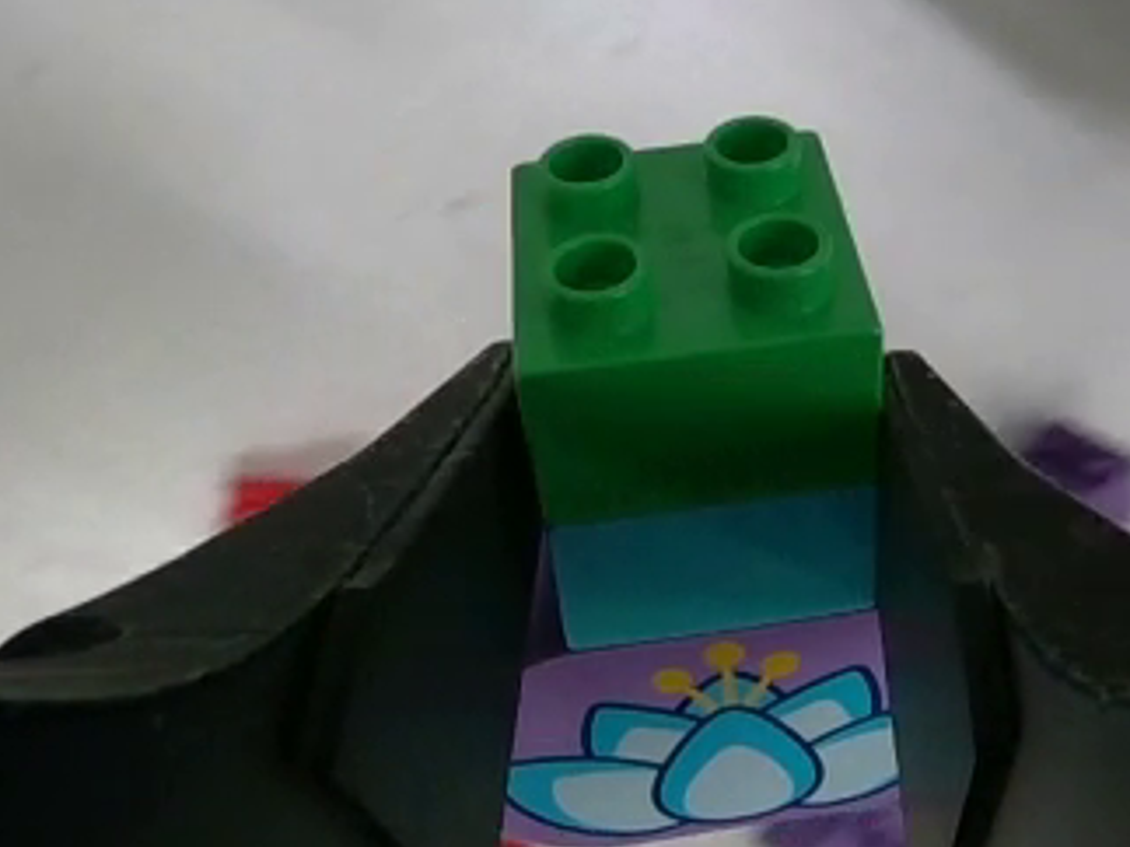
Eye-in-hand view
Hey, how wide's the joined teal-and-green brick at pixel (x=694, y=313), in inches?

My estimate is 1.3 in.

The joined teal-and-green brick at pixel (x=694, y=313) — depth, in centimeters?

Approximately 12.3 cm.

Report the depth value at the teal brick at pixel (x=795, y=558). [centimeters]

It's 13.4 cm away.

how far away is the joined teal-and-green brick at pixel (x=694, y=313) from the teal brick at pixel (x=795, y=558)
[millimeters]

About 28 mm apart.

